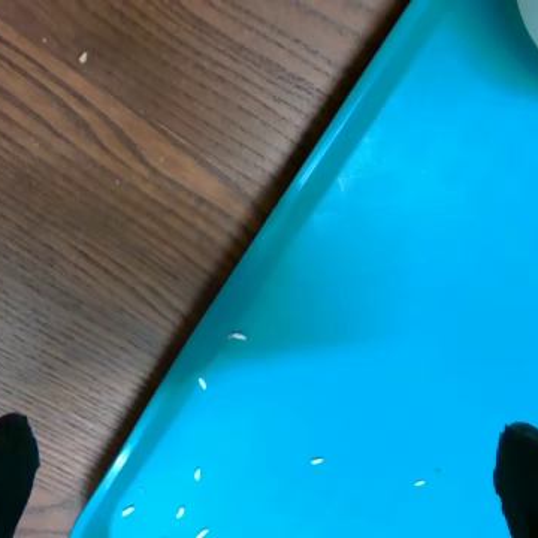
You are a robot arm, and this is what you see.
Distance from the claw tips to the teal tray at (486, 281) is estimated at 15.5 cm.
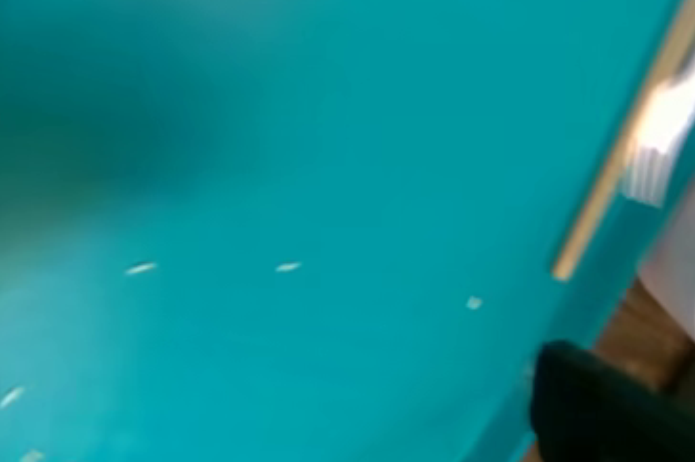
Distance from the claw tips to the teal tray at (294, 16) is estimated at 13.0 cm.
